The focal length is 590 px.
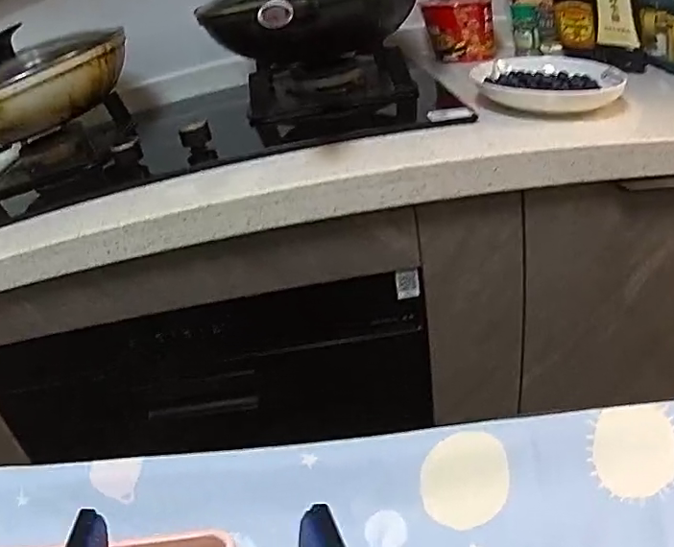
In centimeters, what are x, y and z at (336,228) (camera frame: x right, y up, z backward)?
(0.0, 4.6, -61.7)

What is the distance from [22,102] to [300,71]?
38.5 centimetres

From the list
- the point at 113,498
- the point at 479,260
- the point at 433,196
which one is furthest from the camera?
the point at 479,260

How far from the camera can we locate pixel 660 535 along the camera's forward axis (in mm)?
270

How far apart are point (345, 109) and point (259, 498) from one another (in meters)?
0.562

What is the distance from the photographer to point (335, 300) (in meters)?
0.666

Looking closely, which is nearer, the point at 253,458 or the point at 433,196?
the point at 253,458

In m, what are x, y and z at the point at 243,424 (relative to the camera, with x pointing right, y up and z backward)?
(-0.121, -0.197, -0.755)

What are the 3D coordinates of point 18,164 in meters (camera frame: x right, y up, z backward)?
(-0.488, 0.190, -0.838)

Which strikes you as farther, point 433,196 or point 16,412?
point 16,412

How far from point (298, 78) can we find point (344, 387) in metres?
0.432

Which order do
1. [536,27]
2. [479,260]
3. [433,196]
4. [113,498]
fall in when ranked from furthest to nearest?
1. [536,27]
2. [479,260]
3. [433,196]
4. [113,498]

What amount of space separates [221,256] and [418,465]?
371 millimetres

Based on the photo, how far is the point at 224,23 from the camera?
0.721 metres

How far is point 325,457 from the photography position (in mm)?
322

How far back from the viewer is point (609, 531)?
0.913 feet

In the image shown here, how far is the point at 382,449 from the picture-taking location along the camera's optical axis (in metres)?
0.321

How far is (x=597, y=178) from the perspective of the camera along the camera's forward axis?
0.589 metres

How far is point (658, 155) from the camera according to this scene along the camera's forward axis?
0.578 metres

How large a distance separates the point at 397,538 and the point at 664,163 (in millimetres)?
515

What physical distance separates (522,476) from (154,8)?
101.9cm

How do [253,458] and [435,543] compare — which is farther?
[253,458]

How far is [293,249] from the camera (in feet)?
2.050
